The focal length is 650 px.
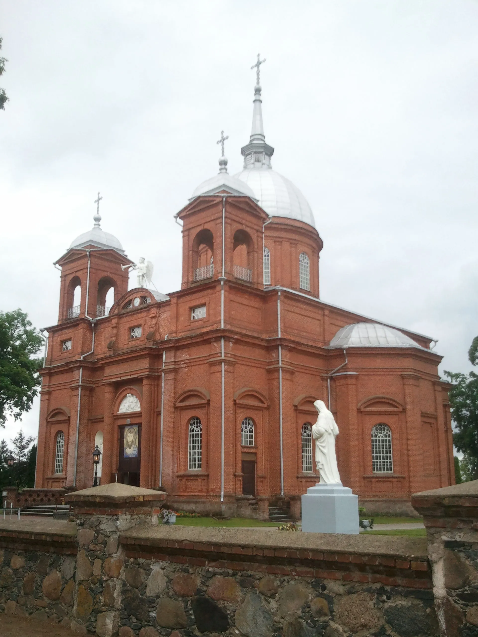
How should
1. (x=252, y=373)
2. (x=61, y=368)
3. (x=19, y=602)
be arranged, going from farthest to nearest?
1. (x=61, y=368)
2. (x=252, y=373)
3. (x=19, y=602)

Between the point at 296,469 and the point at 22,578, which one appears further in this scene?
the point at 296,469

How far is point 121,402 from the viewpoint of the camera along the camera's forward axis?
31.0m

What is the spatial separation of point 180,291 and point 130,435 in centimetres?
723

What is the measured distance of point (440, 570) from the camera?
471 centimetres

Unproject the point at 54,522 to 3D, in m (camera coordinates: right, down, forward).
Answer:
(-2.51, 2.78, 8.77)

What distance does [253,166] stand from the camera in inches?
1585

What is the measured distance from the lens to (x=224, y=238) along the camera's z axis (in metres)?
27.8

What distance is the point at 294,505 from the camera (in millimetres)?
26047

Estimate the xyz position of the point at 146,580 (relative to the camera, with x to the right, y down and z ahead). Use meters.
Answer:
(-0.99, 2.80, 6.90)

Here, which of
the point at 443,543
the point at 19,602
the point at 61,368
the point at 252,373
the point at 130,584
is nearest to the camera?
the point at 443,543

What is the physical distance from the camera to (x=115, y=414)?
3083cm

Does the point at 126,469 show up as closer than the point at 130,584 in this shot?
No

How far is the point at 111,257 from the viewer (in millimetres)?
36812

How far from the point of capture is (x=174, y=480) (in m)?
26.7

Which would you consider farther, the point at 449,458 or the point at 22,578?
the point at 449,458

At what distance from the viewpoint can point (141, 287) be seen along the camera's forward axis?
105 feet

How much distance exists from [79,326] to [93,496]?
27.6m

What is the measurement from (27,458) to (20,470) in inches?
162

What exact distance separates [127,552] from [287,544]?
2.31 metres

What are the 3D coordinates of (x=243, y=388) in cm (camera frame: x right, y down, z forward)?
(18, 290, 2692)

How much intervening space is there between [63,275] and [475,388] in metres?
27.9

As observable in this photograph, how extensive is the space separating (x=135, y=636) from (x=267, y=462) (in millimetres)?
20739
